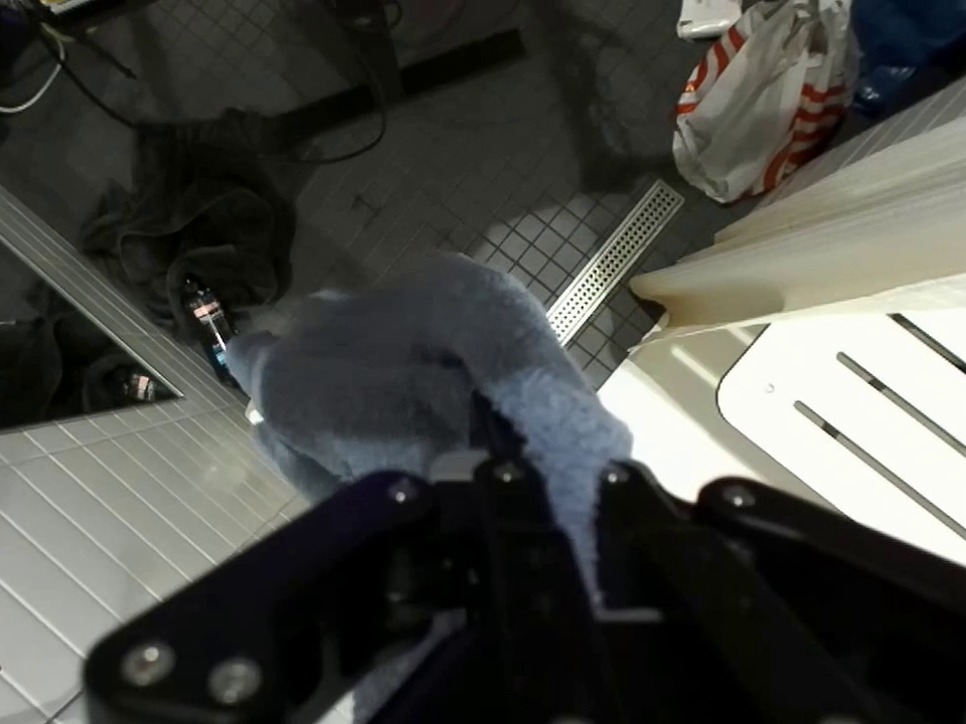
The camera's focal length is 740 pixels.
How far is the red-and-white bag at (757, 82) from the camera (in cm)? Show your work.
Actual size ~ 27.2 cm
Opposite edges: (710, 47), (826, 133)
Apparent size = sqrt((826 - 710)**2 + (133 - 47)**2) = 144 px
Distance = focal length * actual size / apparent size = 740 * 27.2 / 144 = 139.8 cm
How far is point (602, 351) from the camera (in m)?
1.586
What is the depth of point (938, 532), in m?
1.043
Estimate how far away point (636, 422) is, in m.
1.581
